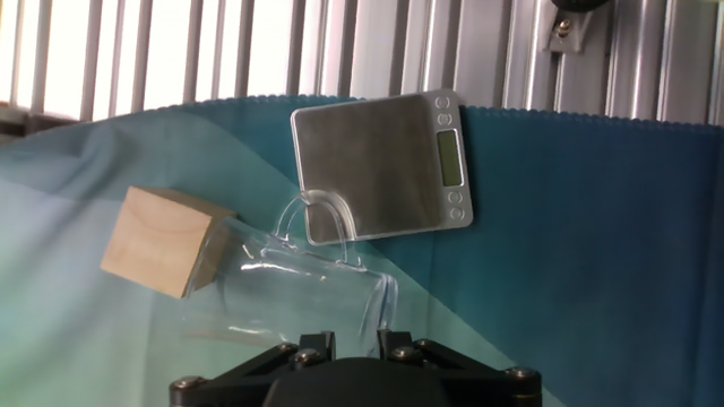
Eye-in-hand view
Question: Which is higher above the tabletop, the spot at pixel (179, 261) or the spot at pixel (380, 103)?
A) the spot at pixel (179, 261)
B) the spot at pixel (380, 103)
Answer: A)

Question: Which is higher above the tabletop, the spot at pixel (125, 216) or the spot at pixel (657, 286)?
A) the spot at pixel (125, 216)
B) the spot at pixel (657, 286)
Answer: A)

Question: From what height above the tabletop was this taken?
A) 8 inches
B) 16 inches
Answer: B)

